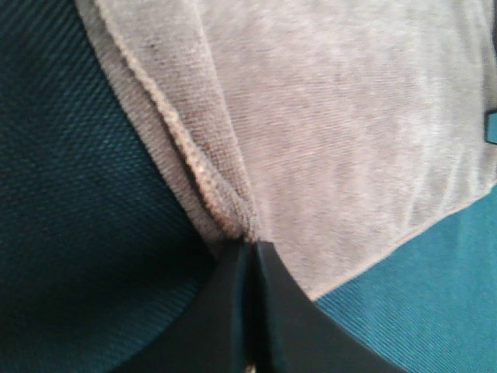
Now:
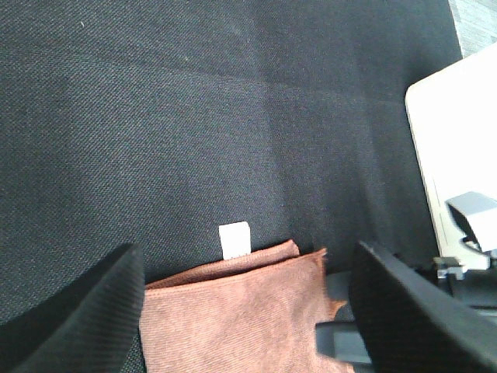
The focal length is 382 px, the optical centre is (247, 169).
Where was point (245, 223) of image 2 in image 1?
out of view
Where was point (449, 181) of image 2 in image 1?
out of view
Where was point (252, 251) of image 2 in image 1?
out of view
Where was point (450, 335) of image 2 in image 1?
on the gripper
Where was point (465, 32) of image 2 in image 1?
out of view
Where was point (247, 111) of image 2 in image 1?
out of view
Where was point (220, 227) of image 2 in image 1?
out of view
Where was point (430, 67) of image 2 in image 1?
out of view
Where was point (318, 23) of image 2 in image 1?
out of view
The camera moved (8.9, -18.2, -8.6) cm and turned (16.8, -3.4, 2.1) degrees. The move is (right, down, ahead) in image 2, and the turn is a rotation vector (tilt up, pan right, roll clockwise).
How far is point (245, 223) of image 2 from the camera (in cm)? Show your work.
Match in image 1: out of view, so can't triangulate
Depth by eye ≈ 31.6 cm
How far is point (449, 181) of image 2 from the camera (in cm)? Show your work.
Match in image 1: out of view, so can't triangulate
Depth by eye ≈ 46.4 cm
